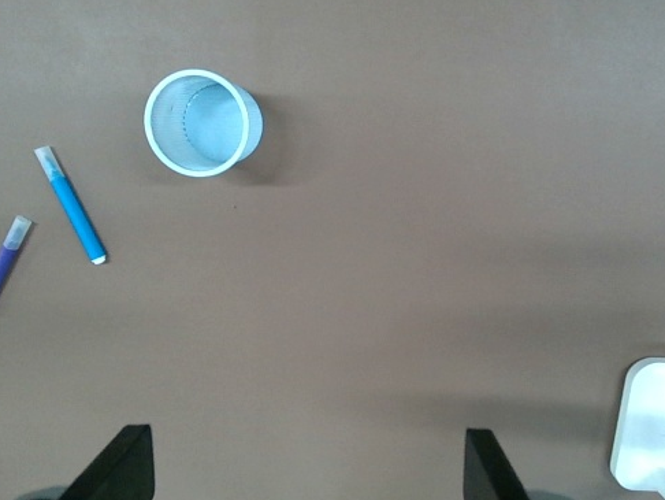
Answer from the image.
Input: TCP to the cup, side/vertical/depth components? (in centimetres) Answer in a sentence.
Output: The end effector reaches the cup with its fingertips after moving 13.4 centimetres to the left, 14.3 centimetres up and 40.0 centimetres forward.
